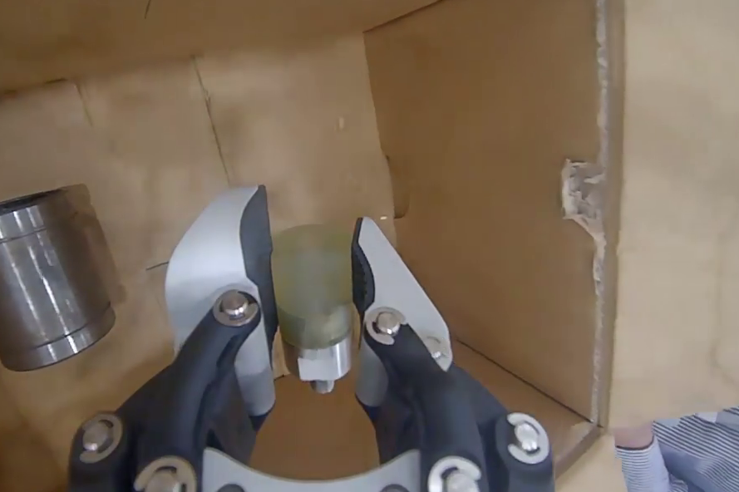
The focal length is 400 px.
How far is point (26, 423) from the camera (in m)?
0.215
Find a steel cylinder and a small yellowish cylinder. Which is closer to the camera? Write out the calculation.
Steel cylinder: pixel (25, 277), depth ≈ 16.0 cm
Small yellowish cylinder: pixel (311, 284), depth ≈ 11.0 cm
Depths: 11.0 < 16.0
Answer: small yellowish cylinder
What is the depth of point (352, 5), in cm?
16.9
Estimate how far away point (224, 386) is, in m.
0.082
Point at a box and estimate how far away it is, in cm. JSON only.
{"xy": [483, 168], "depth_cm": 21.1}
